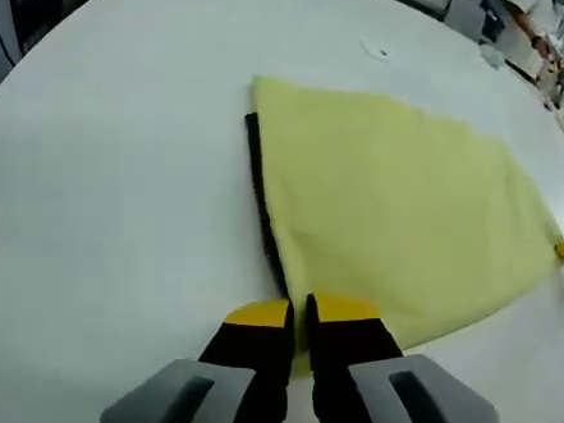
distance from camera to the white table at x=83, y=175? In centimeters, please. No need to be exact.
approx. 14 centimeters
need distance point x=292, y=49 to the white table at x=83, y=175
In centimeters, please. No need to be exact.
approx. 25 centimeters
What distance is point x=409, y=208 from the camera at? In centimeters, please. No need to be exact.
approx. 17 centimeters
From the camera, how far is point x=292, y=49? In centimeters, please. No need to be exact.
approx. 27 centimeters
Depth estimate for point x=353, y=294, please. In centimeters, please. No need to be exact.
approx. 14 centimeters
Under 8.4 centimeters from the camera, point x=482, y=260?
no
